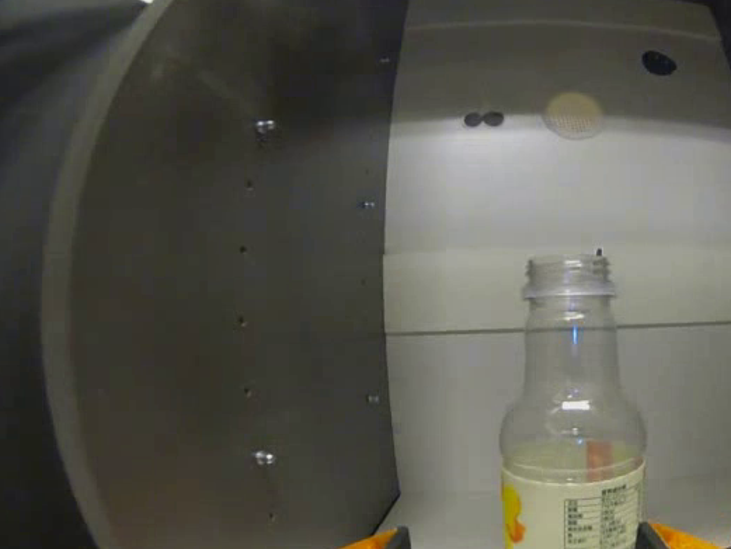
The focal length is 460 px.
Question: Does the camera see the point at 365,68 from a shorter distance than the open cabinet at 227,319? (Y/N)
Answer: N

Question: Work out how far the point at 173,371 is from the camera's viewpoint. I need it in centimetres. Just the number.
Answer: 15

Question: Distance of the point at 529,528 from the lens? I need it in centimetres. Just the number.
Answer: 13

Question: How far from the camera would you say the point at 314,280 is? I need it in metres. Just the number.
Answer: 0.26

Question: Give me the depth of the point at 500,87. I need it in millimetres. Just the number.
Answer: 379

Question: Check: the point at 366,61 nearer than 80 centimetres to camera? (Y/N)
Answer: Y

